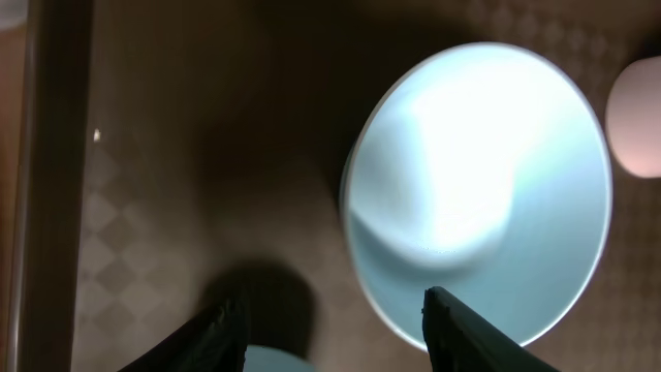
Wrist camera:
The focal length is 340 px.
**Question:** tool tip to the small light-blue bowl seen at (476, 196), distance please
Report lengths in centimeters. A rough figure will do.
**Answer:** 12 cm.

